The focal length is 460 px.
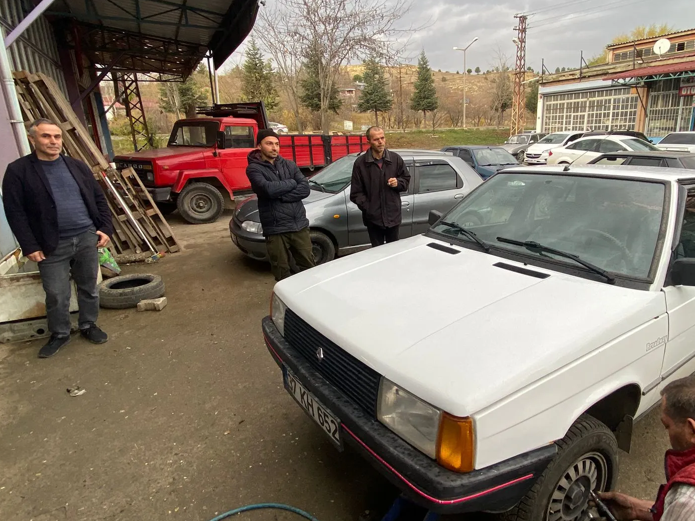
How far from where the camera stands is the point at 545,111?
2910 cm

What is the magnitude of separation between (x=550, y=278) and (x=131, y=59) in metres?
17.6

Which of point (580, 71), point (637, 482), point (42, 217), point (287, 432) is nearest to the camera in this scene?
point (637, 482)

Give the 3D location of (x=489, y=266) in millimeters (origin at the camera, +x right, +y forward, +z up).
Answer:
(783, 2403, -32)

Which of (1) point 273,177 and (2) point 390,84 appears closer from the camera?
(1) point 273,177

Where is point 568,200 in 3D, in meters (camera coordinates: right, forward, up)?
(1.35, 2.61, 0.37)

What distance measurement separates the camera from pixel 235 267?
6.38 m

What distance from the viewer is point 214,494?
252cm

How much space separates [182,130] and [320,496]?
9057 mm

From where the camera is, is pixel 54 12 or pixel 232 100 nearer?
pixel 54 12

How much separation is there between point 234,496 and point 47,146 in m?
3.10

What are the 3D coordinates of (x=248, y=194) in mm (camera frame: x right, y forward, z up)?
(-2009, 9955, 1388)

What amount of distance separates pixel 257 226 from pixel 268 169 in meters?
1.49

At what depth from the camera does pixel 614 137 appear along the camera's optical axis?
12.8 metres

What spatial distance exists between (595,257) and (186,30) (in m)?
13.2

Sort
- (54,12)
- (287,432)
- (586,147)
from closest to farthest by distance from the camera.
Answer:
(287,432) < (54,12) < (586,147)

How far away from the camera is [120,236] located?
709 centimetres

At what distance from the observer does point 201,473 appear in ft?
8.80

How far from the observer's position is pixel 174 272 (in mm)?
6325

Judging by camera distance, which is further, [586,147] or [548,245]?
[586,147]

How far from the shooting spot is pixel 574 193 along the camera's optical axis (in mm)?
2614

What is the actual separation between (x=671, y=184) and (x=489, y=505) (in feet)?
6.51

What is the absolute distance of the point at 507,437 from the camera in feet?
5.15
